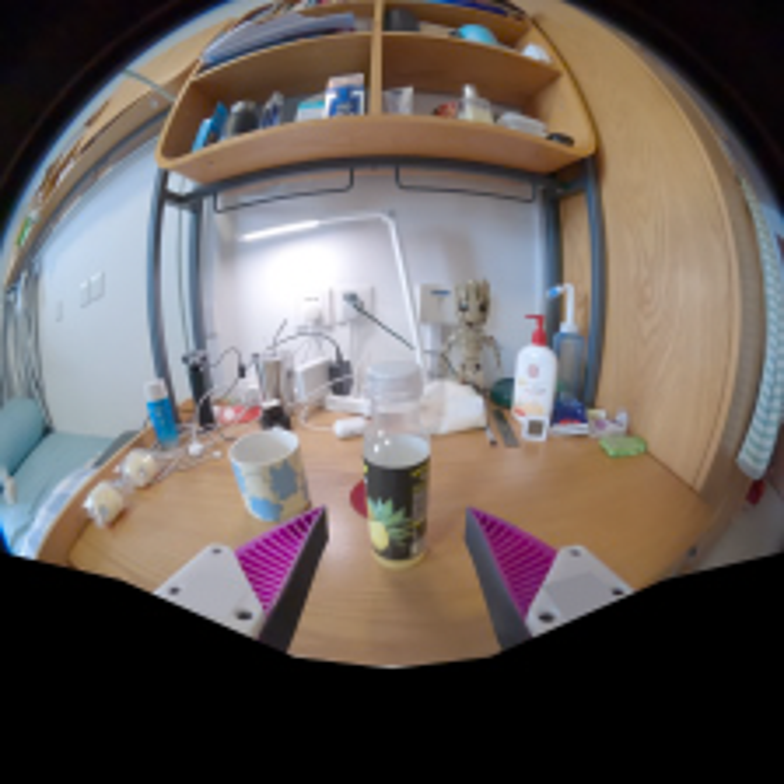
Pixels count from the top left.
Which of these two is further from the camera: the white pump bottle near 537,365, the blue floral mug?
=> The white pump bottle is further away.
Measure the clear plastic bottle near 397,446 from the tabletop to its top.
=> I'd say 7.2 inches.
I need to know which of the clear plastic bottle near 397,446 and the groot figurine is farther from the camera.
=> The groot figurine is the farther one.
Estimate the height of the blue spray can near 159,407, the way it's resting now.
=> It stands 5.0 inches high.
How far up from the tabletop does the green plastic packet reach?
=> I'd say 0.6 inches.
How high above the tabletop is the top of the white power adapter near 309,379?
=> It reaches 3.8 inches.
